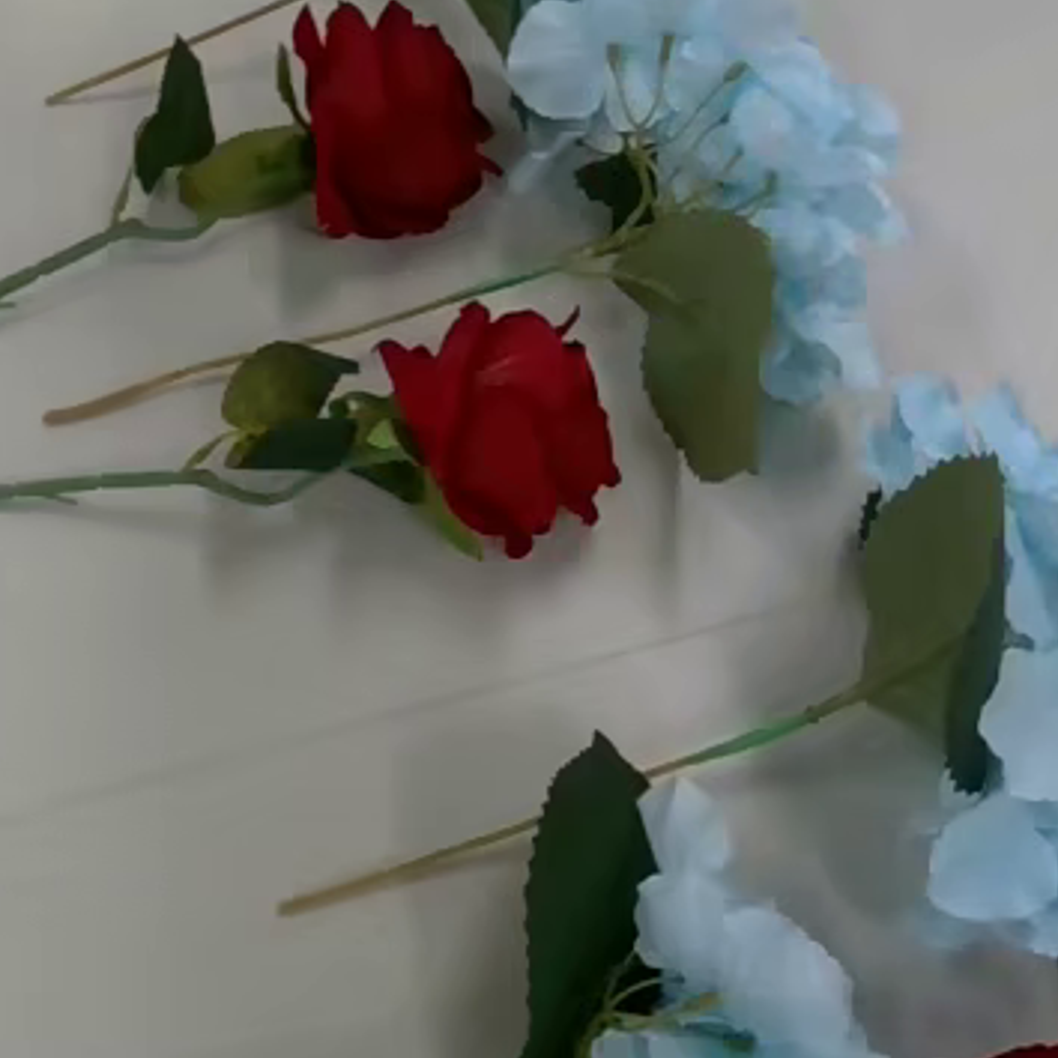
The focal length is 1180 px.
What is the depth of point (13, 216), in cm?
47.9
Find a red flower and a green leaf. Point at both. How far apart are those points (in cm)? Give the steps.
Red flower: at (509, 425), depth ~ 36.2 cm
Green leaf: at (590, 856), depth ~ 32.1 cm
Difference across the image ~ 12.5 cm
Depth difference = 36.2 - 32.1 = 4.1 cm
Total distance = sqrt(difference across the image**2 + depth difference**2) = sqrt(12.5**2 + 4.1**2) = 13.2 cm
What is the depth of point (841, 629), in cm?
39.6
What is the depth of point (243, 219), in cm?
47.5
